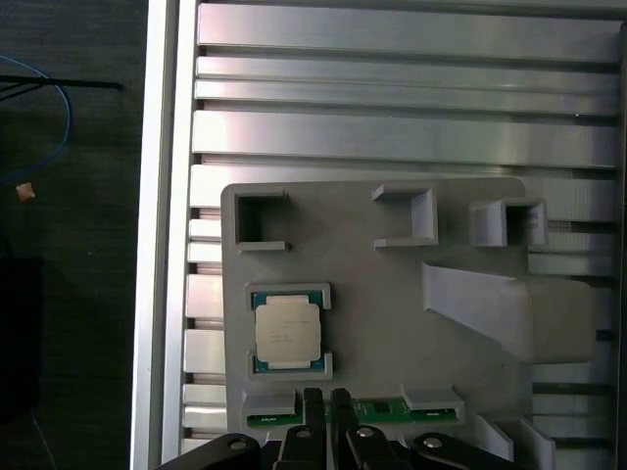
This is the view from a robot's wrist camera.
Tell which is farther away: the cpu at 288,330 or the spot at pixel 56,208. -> The spot at pixel 56,208
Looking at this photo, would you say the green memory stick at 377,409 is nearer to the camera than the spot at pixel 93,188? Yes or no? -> Yes
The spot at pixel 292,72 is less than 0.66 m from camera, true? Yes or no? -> Yes
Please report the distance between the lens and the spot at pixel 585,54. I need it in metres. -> 0.282 m
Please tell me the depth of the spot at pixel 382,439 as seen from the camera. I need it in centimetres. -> 10.2 cm
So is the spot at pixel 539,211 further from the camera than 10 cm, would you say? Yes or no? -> Yes
